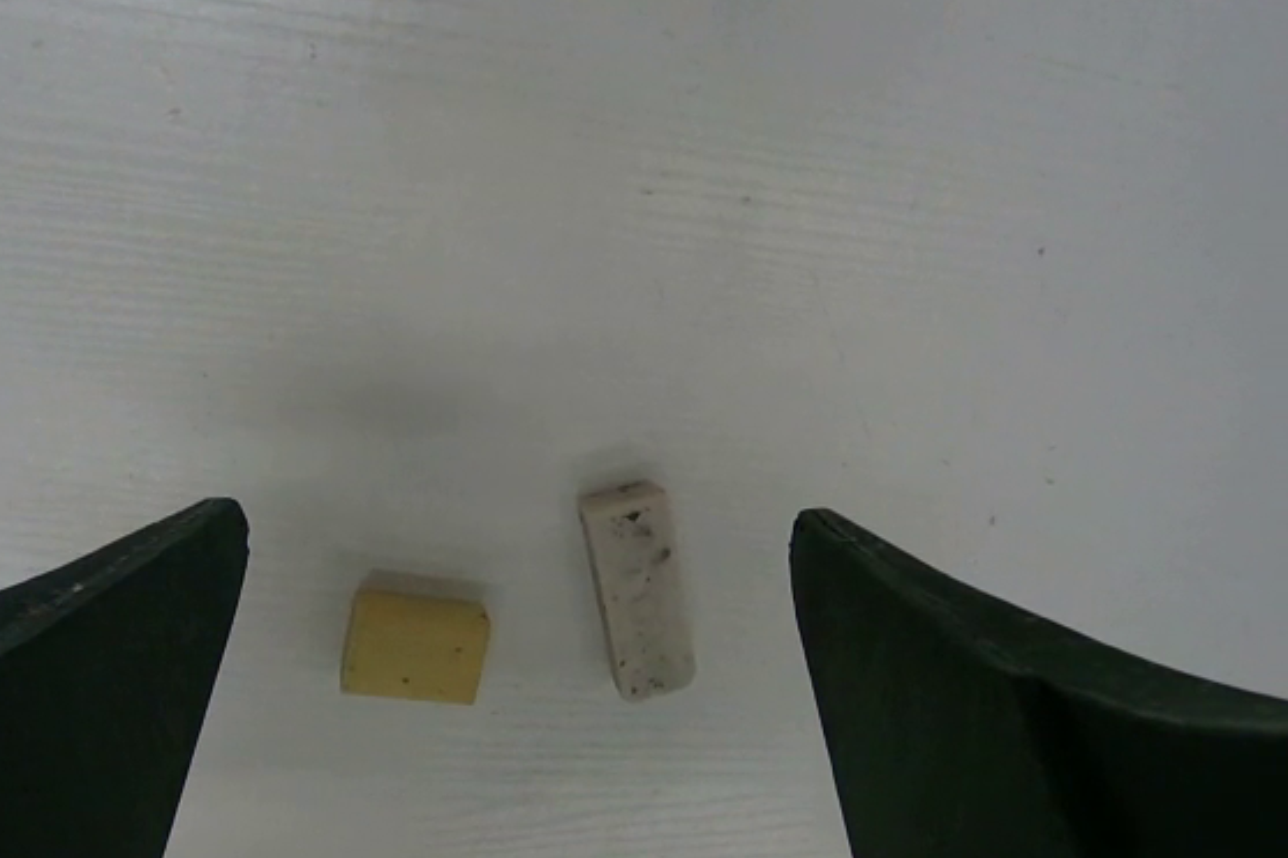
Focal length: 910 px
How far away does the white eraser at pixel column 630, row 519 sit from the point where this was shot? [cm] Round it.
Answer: Its depth is about 22cm.
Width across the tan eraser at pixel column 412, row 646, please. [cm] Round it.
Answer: I'd put it at 3cm.
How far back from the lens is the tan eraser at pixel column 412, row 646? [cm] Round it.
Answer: Looks like 21cm.
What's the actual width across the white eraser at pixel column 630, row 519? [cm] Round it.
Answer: Probably around 2cm.
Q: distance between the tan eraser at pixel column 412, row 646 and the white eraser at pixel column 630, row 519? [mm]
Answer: Close to 59mm.
